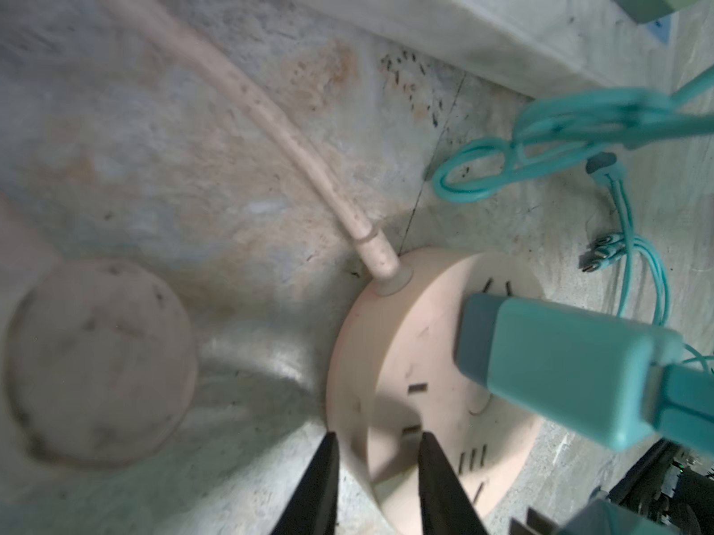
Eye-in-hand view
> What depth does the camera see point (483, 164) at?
5.4 in.
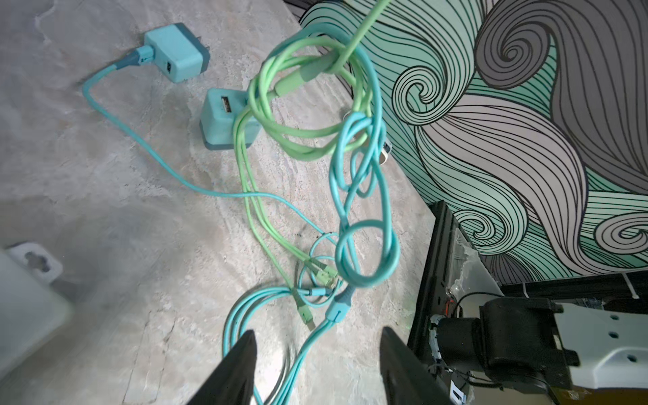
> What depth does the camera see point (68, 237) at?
6.1 in.
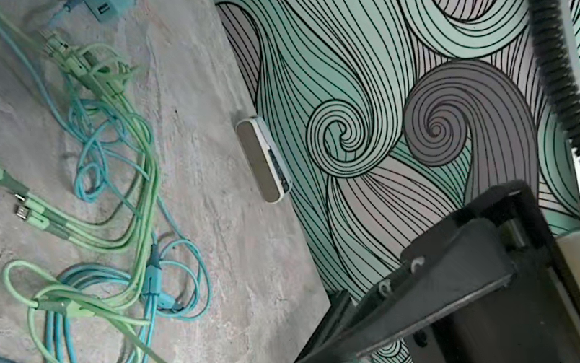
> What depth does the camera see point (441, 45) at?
27.5 in.
